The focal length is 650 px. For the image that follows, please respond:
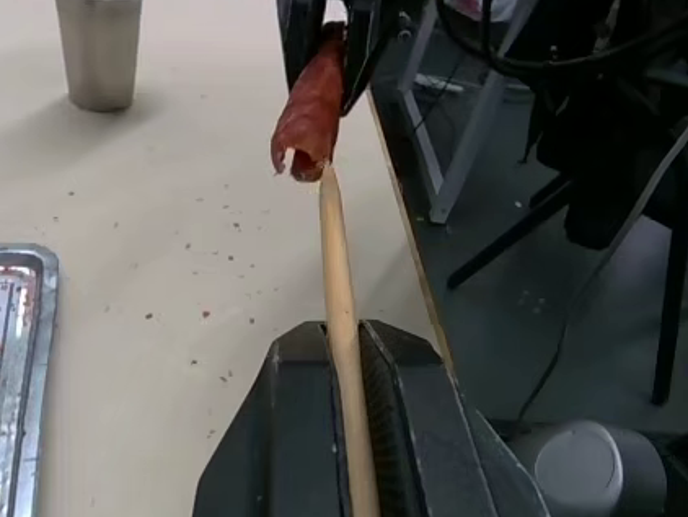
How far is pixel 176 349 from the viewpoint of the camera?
1.020ft

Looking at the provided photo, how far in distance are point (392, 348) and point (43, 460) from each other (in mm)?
222

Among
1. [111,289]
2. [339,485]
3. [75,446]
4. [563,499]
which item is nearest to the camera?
[339,485]

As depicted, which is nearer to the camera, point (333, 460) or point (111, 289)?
point (333, 460)

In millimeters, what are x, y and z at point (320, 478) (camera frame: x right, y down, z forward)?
(-2, 22, 63)

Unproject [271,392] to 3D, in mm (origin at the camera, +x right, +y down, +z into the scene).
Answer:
(-8, 15, 73)

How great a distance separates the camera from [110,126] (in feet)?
1.476

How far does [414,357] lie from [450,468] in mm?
18

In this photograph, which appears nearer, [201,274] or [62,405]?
[62,405]

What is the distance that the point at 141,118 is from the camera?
1.529ft

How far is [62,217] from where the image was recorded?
36.6cm

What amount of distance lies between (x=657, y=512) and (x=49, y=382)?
375mm

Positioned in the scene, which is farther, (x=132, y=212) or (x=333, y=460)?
(x=132, y=212)

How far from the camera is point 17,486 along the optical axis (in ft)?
0.754

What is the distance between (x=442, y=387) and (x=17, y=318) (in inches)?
10.93

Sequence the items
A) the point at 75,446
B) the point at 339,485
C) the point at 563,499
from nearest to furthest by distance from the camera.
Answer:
the point at 339,485 < the point at 75,446 < the point at 563,499

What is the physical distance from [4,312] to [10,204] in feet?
0.309

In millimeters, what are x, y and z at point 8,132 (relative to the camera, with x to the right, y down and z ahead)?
(-223, -84, 417)

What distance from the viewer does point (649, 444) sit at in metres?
0.449

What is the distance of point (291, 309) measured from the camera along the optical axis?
0.354 metres

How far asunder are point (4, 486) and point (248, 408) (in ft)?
0.676

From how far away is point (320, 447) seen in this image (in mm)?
66

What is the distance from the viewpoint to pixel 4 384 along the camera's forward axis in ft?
0.875
